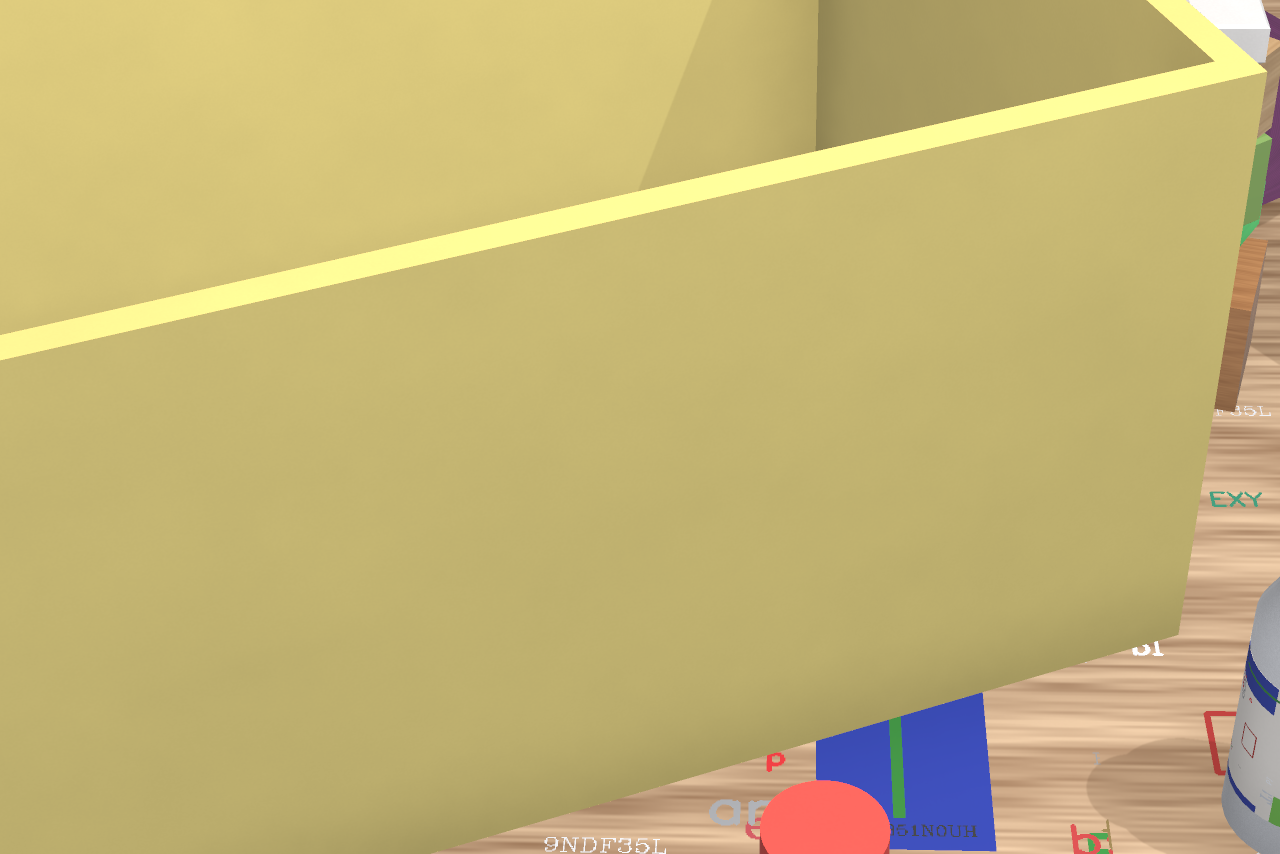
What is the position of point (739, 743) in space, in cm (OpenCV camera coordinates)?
(3.2, 10.2, 74.8)

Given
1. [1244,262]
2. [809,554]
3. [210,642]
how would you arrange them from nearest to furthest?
[210,642] → [809,554] → [1244,262]

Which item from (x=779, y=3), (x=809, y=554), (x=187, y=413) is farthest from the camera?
(x=779, y=3)

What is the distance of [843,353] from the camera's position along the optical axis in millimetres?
663

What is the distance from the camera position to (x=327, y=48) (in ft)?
2.880

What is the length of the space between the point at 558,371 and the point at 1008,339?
0.460 ft

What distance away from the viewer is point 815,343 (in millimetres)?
657

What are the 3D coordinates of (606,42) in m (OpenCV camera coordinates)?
(-0.013, -0.152, 0.919)

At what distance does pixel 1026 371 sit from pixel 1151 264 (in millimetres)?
48

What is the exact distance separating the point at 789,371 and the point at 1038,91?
17.2cm

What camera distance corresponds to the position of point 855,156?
2.057ft

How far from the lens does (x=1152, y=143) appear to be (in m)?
0.656

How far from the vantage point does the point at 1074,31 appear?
737mm

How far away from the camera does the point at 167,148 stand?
87.9cm

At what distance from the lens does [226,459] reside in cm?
60.9

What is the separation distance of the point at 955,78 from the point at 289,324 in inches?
12.98

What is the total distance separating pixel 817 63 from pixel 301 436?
41.2cm

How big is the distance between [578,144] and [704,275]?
0.326 m

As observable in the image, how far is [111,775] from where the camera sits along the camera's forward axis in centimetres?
66.2

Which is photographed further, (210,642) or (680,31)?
(680,31)

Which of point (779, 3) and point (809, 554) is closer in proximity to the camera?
point (809, 554)

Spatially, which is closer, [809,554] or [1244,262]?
[809,554]

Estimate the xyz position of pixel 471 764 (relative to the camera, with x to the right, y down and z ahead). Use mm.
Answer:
(-51, 103, 710)
